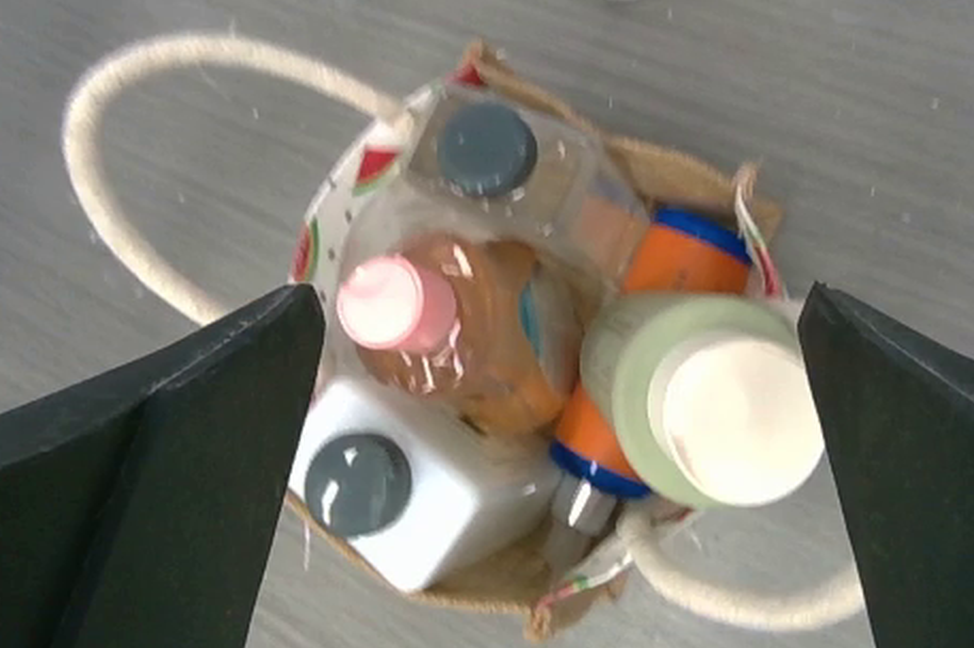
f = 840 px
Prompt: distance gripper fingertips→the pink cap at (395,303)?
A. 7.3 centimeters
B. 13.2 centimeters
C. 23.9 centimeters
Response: B.

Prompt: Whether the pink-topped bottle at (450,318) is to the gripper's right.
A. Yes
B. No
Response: B.

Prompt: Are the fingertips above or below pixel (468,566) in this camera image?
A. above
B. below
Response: A.

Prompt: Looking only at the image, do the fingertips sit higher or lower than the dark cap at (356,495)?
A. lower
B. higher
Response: B.

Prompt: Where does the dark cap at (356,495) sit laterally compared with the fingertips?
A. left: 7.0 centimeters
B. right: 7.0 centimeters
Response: A.

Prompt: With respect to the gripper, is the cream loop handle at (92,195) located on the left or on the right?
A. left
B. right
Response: A.

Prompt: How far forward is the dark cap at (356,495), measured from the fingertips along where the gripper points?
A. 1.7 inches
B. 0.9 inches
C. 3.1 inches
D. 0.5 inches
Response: B.

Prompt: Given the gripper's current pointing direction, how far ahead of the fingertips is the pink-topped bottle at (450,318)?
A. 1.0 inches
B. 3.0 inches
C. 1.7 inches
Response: B.

